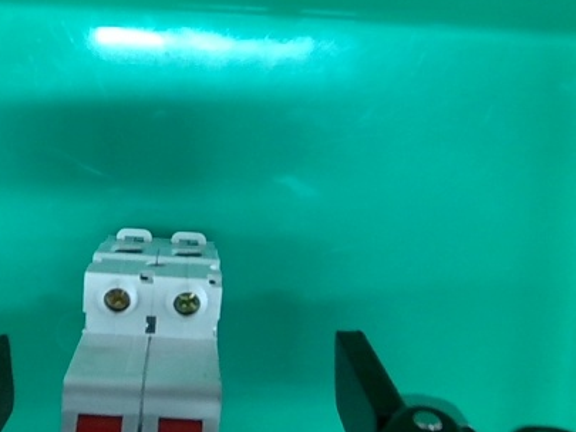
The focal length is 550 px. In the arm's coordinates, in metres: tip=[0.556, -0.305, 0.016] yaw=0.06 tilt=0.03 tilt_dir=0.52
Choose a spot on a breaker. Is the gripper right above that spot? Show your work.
Breaker: pixel (141, 404)
Going straight down, the gripper lands at: (173, 343)
Gap right in the picture ~ -0.006 m
Gap up in the picture ~ 0.005 m, after correcting for the viewing angle (in raw pixels, the point is below the landing spot)
Picture right, in the arm's axes = (cos(yaw), sin(yaw)) = (cos(0.06), sin(0.06)) = (0.998, 0.060)
Picture up, in the arm's axes = (-sin(yaw), cos(yaw)) = (-0.060, 0.998)
Move = gap right * picture right + gap up * picture up = -0.006 * (0.998, 0.060) + 0.005 * (-0.060, 0.998) = (-0.006, 0.005) m
Goal = tip + move = (0.556, -0.305) + (-0.006, 0.005) = (0.550, -0.300) m
Length of the move = sqrt((-0.006)**2 + 0.005**2) = 0.008 m
Lined up (within 0.02 m)? 0.008 < 0.02, so yes
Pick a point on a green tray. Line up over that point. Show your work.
Green tray: pixel (403, 115)
Going straight down, the gripper lands at: (173, 343)
Gap right in the picture ~ 0.076 m
Gap up in the picture ~ 0.067 m
Picture right, in the arm's axes = (cos(yaw), sin(yaw)) = (cos(0.06), sin(0.06)) = (0.998, 0.060)
Picture up, in the arm's axes = (-sin(yaw), cos(yaw)) = (-0.060, 0.998)
Move = gap right * picture right + gap up * picture up = 0.076 * (0.998, 0.060) + 0.067 * (-0.060, 0.998) = (0.072, 0.071) m
Goal = tip + move = (0.556, -0.305) + (0.072, 0.071) = (0.628, -0.234) m
Length of the move = sqrt(0.072**2 + 0.071**2) = 0.101 m
Already lined up (within 0.02 m)? 0.101 >= 0.02, so no
